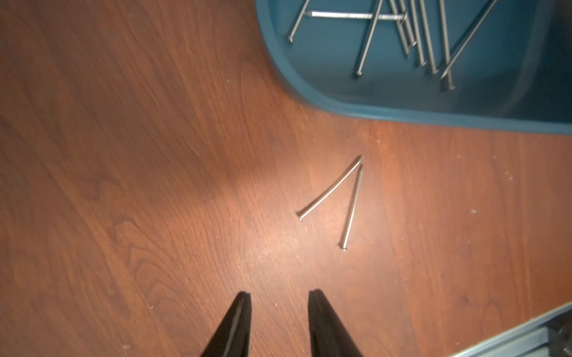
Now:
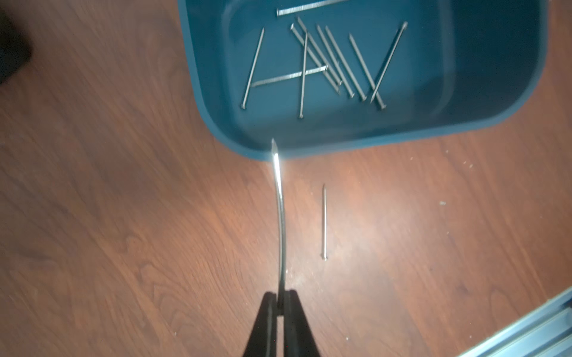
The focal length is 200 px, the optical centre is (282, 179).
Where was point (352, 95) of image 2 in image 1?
[422, 64]
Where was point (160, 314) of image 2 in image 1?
[135, 282]
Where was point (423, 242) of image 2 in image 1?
[444, 247]
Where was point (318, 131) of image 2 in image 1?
[371, 100]
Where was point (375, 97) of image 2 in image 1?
[447, 75]
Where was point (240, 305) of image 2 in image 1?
[236, 285]
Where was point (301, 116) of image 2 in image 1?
[359, 73]
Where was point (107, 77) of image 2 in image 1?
out of view
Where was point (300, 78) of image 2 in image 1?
[369, 22]
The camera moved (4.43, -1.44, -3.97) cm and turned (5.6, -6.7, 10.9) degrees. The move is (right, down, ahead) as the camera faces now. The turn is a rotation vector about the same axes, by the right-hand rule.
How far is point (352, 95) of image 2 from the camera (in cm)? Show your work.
In image 1: (422, 64)
Lens distortion: small, but non-square pixels can throw off triangulation
Depth by eye ≈ 19.3 cm
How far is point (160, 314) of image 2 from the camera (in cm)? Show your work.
In image 1: (135, 282)
Lens distortion: small, but non-square pixels can throw off triangulation
Depth by eye ≈ 21.7 cm
